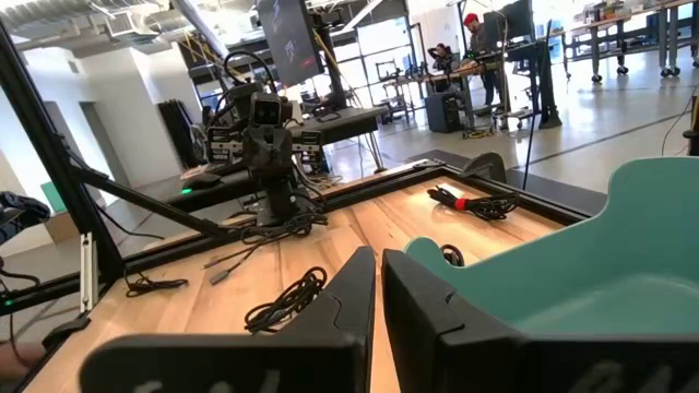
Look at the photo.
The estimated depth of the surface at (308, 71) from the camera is 111.0 centimeters.
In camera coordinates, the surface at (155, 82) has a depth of 499.5 centimeters.
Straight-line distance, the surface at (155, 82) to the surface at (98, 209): 514.6 centimeters.
